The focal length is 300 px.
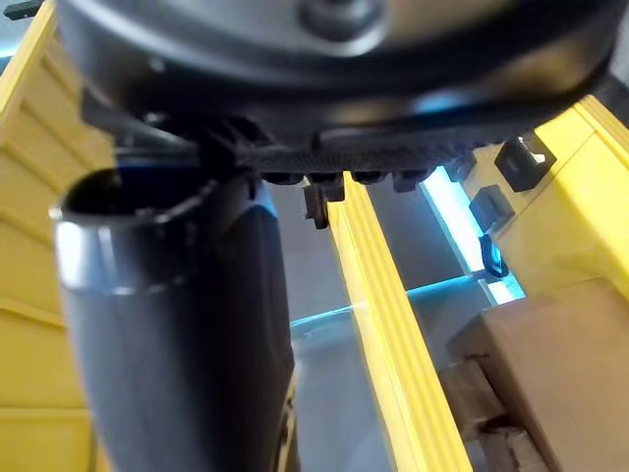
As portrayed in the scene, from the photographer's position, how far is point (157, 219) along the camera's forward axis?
1.52 inches

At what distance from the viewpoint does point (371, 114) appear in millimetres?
51

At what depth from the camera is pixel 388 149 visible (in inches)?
2.52

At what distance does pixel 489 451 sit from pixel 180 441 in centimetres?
64.7

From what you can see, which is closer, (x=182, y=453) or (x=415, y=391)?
(x=182, y=453)

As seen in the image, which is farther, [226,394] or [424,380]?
[424,380]

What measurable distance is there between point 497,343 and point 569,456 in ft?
0.583

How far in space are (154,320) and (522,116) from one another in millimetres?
68

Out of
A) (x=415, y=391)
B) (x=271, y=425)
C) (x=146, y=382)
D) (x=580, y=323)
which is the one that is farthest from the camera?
(x=580, y=323)

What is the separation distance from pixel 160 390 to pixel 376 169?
0.065 meters

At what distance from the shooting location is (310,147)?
6.2cm

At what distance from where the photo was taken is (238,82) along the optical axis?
4.6 centimetres

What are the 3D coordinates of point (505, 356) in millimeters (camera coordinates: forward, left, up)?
(508, -310, -193)

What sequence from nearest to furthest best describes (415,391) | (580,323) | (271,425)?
(271,425)
(415,391)
(580,323)

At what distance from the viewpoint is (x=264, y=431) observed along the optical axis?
2.52 inches

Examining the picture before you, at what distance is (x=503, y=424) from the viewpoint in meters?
0.520

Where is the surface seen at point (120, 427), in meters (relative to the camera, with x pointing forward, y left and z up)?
(0.046, 0.031, -0.029)

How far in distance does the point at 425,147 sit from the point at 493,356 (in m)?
0.588

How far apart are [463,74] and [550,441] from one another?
2.004 ft

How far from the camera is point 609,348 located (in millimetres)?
503

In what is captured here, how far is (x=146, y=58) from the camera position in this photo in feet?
0.144

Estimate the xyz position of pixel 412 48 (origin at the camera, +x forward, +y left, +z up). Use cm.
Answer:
(4.4, -1.3, 2.8)

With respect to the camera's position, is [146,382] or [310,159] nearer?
[146,382]
